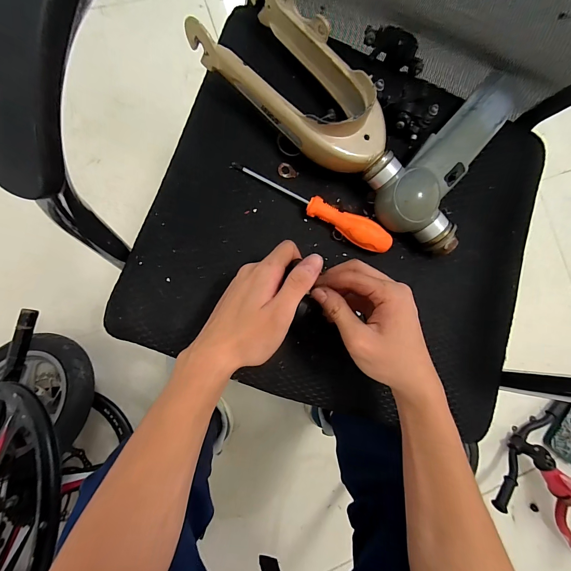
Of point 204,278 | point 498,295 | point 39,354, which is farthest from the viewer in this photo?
point 39,354

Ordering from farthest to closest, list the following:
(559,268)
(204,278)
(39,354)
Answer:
(559,268), (39,354), (204,278)

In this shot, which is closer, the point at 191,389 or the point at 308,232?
the point at 191,389

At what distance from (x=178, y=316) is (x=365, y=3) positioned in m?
0.44

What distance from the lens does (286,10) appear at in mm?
315

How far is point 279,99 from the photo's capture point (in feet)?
1.01

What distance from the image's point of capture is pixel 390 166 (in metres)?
0.32

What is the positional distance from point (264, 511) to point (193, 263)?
790mm

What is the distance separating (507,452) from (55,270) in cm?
130.0

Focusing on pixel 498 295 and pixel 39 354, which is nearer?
pixel 498 295

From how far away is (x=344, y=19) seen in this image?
1.236 ft

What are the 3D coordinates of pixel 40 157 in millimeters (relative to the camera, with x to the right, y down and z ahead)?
(-133, -70, 161)

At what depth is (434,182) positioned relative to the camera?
334 millimetres

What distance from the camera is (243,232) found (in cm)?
33.8

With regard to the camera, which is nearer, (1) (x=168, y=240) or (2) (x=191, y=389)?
(2) (x=191, y=389)

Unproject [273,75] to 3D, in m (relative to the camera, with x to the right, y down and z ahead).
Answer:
(-0.014, -0.259, 0.365)

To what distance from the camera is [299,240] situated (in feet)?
1.16

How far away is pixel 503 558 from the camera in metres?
0.24

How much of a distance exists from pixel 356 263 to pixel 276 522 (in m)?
0.82

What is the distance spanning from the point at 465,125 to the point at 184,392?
424 millimetres

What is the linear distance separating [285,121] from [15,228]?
763 mm

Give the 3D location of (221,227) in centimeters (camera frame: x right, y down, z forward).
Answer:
(-7.2, -6.5, 33.4)

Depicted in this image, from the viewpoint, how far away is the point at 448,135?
35.3cm
